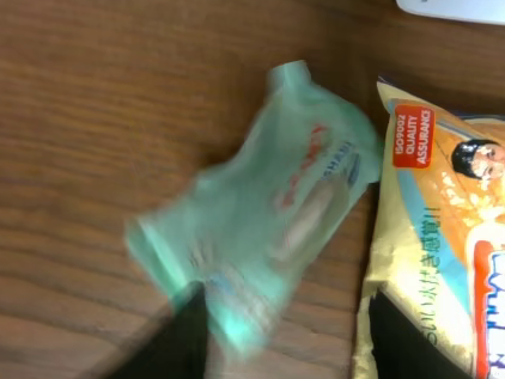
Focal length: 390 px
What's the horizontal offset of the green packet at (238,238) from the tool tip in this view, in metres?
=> Left by 0.017 metres
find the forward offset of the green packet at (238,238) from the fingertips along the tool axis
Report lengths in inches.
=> About 1.9 inches
